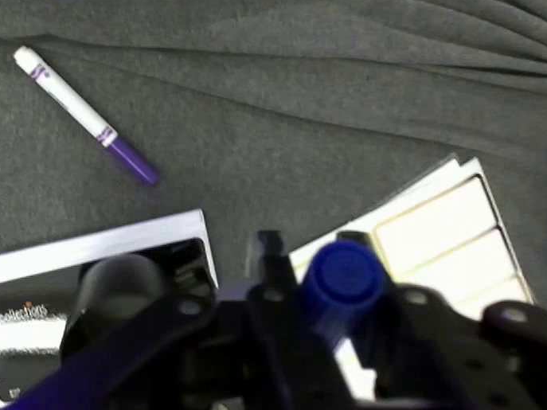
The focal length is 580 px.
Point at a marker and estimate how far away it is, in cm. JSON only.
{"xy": [32, 64], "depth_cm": 41.8}
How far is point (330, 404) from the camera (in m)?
0.09
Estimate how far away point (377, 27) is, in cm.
44.1
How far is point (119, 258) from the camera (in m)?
0.43
